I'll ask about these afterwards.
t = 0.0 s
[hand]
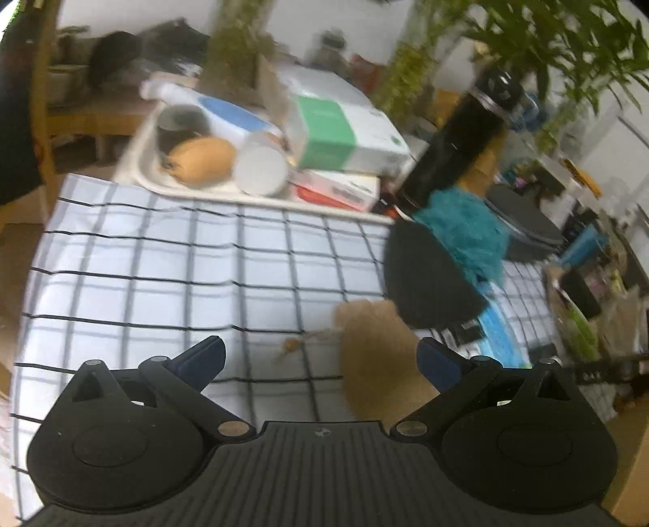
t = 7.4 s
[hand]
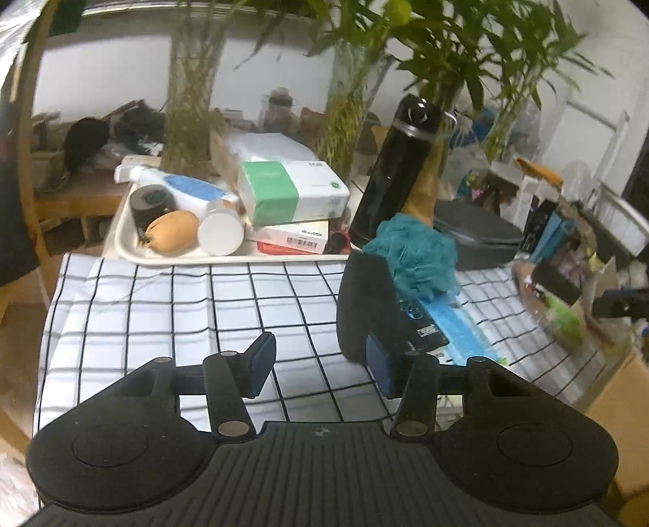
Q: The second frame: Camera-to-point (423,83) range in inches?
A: Around 22.1 in
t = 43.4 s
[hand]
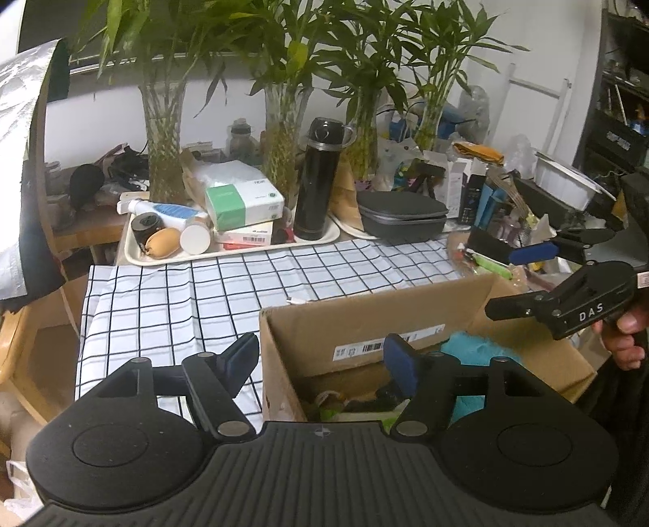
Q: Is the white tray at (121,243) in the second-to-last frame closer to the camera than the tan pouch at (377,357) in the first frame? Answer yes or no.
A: No
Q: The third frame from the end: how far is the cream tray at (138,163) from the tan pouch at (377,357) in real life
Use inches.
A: Around 11.9 in
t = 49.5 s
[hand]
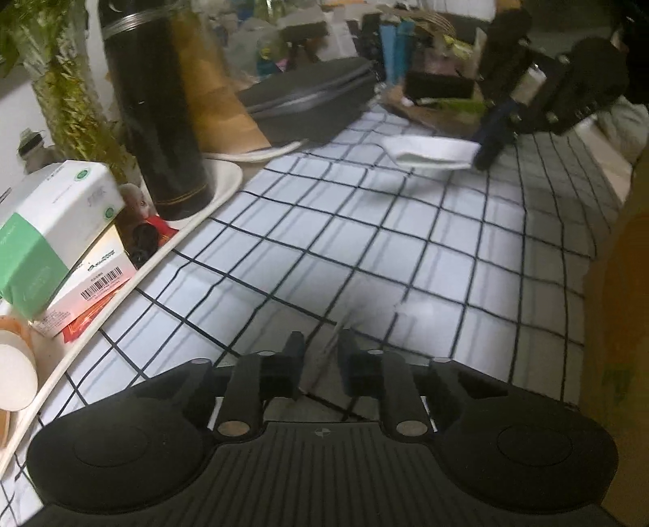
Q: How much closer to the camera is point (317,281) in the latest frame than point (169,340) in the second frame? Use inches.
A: 1.9 in
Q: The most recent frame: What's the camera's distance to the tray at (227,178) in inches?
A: Around 11.5 in
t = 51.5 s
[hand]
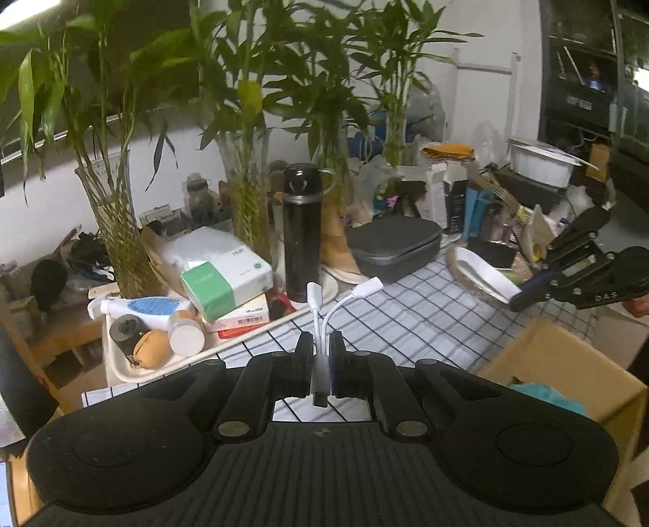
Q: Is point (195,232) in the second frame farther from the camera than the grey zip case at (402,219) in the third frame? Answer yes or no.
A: No
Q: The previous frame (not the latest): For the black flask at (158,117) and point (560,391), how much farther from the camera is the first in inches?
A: Around 2.9 in
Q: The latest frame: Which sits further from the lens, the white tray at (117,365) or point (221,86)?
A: Point (221,86)
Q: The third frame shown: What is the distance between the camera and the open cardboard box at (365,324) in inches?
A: Around 9.7 in
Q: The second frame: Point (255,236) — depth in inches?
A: Around 15.3 in
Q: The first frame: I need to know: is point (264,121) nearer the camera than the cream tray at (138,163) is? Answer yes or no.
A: No
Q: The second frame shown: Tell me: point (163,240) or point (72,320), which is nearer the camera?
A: Point (72,320)
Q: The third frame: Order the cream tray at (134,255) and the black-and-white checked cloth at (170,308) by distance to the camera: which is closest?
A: The black-and-white checked cloth
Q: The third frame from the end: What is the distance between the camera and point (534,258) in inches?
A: Around 9.9 in
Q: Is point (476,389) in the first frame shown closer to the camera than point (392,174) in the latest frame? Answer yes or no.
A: Yes
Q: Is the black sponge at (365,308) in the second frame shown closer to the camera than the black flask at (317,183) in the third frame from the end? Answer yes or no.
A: Yes
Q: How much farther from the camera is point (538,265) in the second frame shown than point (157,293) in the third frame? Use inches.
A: 4.4 in
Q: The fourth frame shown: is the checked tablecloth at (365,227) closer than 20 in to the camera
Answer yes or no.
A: Yes
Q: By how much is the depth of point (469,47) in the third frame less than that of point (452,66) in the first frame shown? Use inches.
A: 8.0 in
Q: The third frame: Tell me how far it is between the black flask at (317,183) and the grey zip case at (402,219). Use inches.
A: Around 7.5 in
